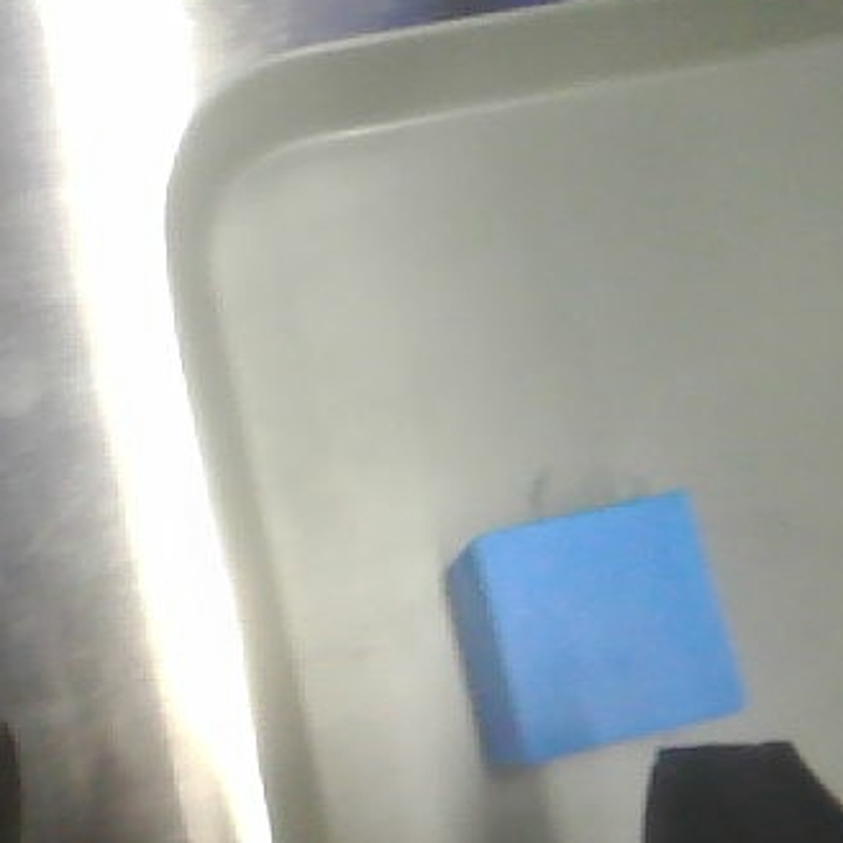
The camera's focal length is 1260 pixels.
Question: Depth of the blue block from the viewer (millimeters)? Tell me briefly.
Answer: Around 189 millimeters.

Question: What does the blue block measure across (millimeters)? Tell me briefly.
Answer: The blue block: about 41 millimeters.

